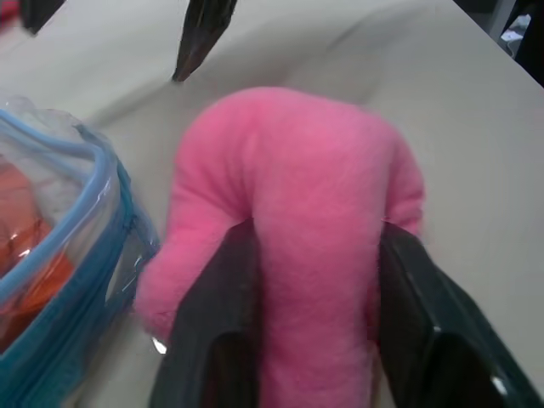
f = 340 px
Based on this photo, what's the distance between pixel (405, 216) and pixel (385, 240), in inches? 1.0
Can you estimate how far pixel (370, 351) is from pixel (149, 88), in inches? 9.4
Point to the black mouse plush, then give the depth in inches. black mouse plush not visible
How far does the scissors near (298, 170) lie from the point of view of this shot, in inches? can't see any scissors
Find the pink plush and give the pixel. (297, 195)
